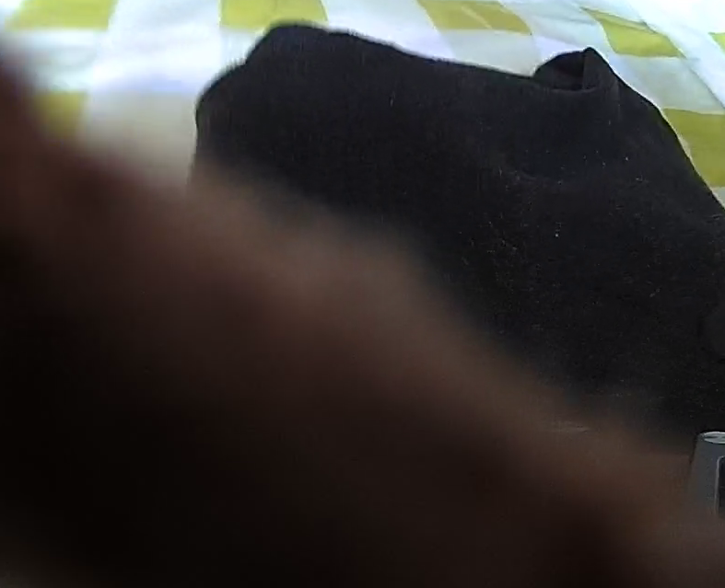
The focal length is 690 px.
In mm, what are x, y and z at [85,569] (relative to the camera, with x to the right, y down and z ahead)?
(-25, 27, 58)

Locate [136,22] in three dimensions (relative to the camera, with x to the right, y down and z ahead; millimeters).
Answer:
(-111, -135, 310)

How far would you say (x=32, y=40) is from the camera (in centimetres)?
28.6

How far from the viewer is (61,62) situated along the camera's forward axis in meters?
0.28

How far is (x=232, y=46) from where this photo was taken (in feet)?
0.98

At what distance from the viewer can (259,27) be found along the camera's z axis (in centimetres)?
31.6

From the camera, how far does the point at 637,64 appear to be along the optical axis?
0.35 meters

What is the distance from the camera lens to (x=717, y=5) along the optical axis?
44.6 cm

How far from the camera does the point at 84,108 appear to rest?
0.26m

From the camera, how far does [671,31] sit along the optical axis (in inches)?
15.44

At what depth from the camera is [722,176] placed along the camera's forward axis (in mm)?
293
